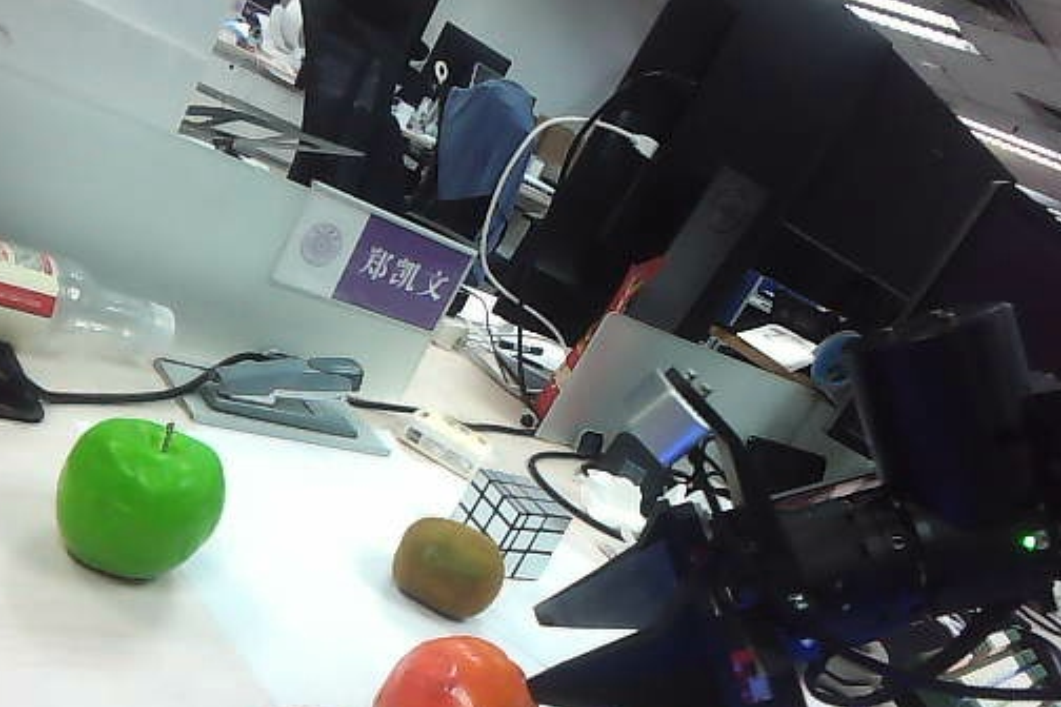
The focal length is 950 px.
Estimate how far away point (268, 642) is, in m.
0.50
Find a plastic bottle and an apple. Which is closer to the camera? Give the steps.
Plastic bottle: pixel (24, 297), depth ≈ 61.5 cm
Apple: pixel (139, 487), depth ≈ 45.4 cm
Depths: 45.4 < 61.5
Closer: apple
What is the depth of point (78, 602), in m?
0.45
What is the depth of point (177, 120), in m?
0.80
